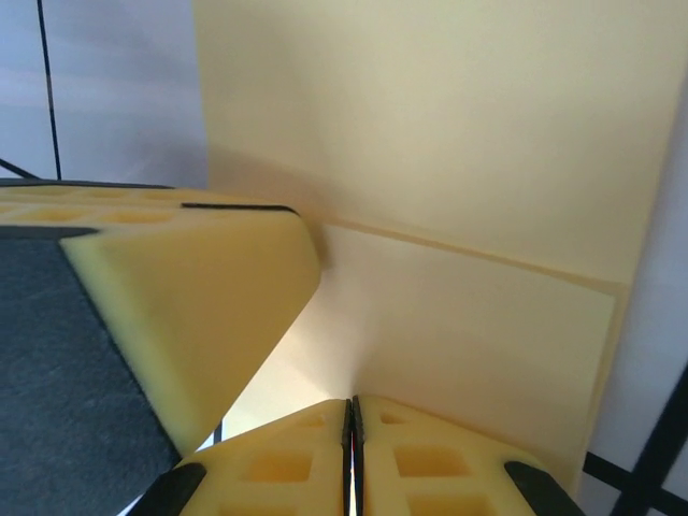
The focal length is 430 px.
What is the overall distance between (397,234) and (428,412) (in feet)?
0.120

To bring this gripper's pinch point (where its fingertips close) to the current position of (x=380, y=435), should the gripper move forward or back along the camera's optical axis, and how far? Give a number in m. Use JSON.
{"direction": "back", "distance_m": 0.022}

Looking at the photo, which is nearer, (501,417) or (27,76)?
(501,417)

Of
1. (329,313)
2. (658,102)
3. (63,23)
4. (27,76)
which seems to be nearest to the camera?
(658,102)

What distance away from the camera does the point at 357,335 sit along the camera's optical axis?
0.300ft

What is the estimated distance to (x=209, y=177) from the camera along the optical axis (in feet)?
0.362

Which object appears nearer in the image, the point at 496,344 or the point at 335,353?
the point at 496,344

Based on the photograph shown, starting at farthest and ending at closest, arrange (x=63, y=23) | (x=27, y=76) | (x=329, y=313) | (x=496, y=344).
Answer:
(x=27, y=76)
(x=63, y=23)
(x=329, y=313)
(x=496, y=344)

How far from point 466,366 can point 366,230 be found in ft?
0.105

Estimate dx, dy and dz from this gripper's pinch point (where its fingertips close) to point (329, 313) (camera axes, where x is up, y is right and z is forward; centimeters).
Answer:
(2.3, -0.5, 0.2)

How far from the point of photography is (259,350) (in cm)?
7.0

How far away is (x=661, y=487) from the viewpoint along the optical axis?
64mm

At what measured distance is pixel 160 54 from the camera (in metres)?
0.112

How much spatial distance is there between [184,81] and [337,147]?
52 millimetres

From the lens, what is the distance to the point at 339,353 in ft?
0.315

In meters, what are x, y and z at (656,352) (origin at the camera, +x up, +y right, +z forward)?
(-0.013, 0.045, 0.061)

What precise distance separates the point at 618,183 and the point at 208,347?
6.3cm

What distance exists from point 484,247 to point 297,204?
1.65 inches

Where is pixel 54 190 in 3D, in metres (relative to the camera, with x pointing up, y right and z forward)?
(0.015, -0.060, 0.088)

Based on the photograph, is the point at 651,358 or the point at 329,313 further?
the point at 329,313

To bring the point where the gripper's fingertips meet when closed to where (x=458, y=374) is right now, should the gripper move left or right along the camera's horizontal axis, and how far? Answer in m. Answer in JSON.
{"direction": "right", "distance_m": 0.020}

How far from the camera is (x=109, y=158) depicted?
0.139 m

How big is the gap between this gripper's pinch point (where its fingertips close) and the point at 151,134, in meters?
0.097

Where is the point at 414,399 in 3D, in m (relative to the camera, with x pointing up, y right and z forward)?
(-0.028, 0.014, 0.087)

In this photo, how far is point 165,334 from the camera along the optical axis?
0.057 meters

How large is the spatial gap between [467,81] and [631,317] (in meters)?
0.044

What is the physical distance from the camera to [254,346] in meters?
0.069
